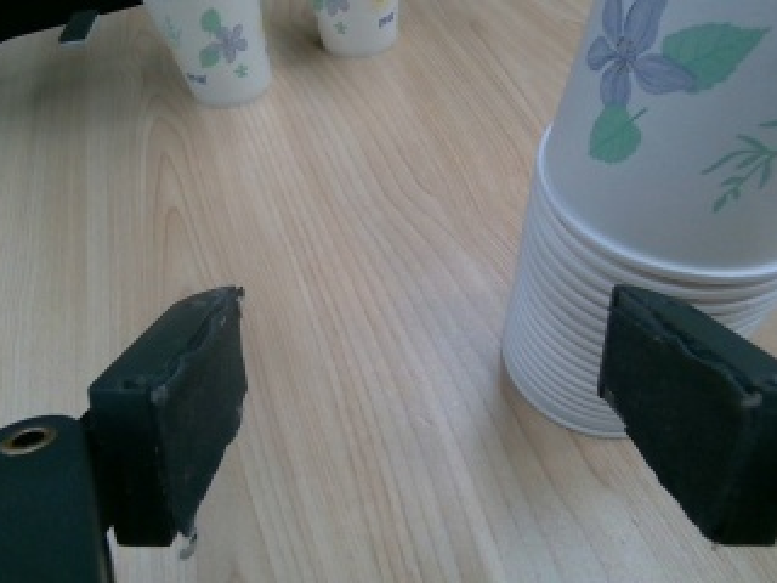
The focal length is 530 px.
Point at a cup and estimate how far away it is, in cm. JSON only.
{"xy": [372, 25], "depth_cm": 33.9}
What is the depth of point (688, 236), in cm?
11.0
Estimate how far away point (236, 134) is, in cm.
31.6
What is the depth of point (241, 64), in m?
0.317
